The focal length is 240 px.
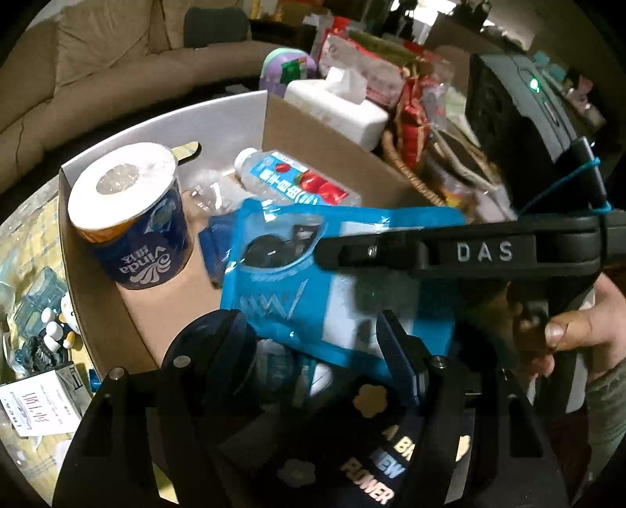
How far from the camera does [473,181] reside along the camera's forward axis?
243 millimetres

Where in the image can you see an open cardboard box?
(98, 313)

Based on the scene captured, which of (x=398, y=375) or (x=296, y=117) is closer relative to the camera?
(x=398, y=375)

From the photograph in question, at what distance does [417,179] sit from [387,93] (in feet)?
0.610

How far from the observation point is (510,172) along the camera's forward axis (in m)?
0.096

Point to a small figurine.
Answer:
[59, 324]

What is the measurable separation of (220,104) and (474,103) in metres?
0.241

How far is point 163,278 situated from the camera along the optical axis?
0.637 feet

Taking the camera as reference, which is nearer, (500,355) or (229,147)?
(500,355)

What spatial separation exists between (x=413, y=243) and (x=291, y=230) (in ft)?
0.336

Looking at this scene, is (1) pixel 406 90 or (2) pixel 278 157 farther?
(1) pixel 406 90

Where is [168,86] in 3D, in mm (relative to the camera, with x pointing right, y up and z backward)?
(-509, 593, -599)

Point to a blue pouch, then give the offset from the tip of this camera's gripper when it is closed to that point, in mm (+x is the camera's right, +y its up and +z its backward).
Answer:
(313,281), offset (2, 16, -22)

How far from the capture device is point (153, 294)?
19.1cm

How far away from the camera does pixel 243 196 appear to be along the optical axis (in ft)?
0.770

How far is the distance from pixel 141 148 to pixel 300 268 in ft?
0.564

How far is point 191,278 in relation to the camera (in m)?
0.211

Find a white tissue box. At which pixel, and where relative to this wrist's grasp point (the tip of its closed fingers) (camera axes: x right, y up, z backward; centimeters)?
[340, 106], offset (4.6, 25.8, -18.8)

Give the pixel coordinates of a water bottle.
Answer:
(297, 184)

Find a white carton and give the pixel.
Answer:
[39,403]

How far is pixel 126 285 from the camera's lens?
0.177 meters

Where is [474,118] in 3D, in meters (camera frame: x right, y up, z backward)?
(0.109, 0.089, -0.115)

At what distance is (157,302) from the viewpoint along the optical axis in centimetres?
18.9
